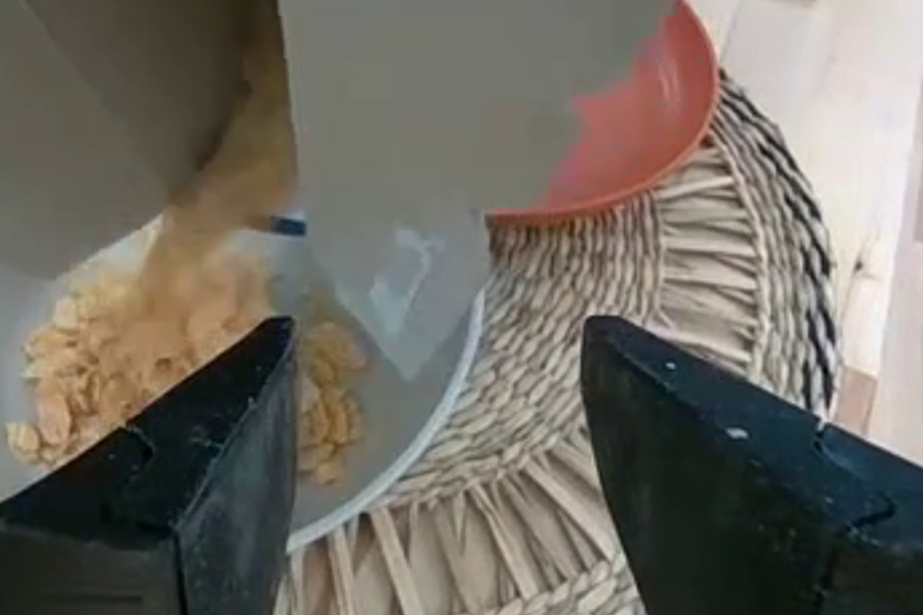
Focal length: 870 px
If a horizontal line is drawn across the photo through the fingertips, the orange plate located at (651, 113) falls above it.
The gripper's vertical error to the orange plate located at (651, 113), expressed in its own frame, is 32 mm down.
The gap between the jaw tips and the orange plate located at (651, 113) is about 281 mm.
